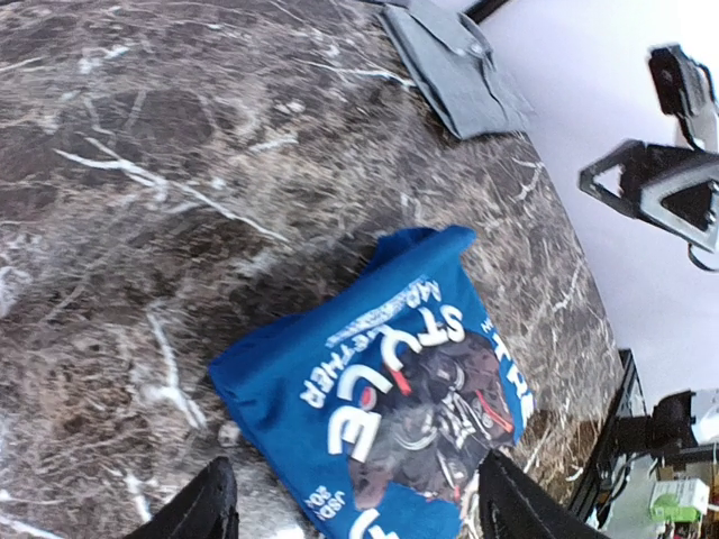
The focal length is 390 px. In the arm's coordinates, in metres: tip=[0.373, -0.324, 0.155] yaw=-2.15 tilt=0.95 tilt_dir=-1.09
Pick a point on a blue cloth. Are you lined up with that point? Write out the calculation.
Blue cloth: at (375, 398)
Going straight down, the gripper lands at: (219, 438)
Error right in the picture ≈ 0.087 m
Error up in the picture ≈ 0.027 m
Picture right, in the arm's axes = (cos(yaw), sin(yaw)) = (cos(-2.15), sin(-2.15)) = (-0.547, -0.837)
Picture up, in the arm's axes = (-sin(yaw), cos(yaw)) = (0.837, -0.547)
Move = error right · picture right + error up · picture up = 0.087 · (-0.547, -0.837) + 0.027 · (0.837, -0.547) = (-0.025, -0.088) m
Goal = tip + move = (0.373, -0.324) + (-0.025, -0.088) = (0.348, -0.412) m
Distance to move = √((-0.025)² + (-0.088)²) = 0.091 m
Lined up (within 0.02 m)? 0.091 ≥ 0.02, so no
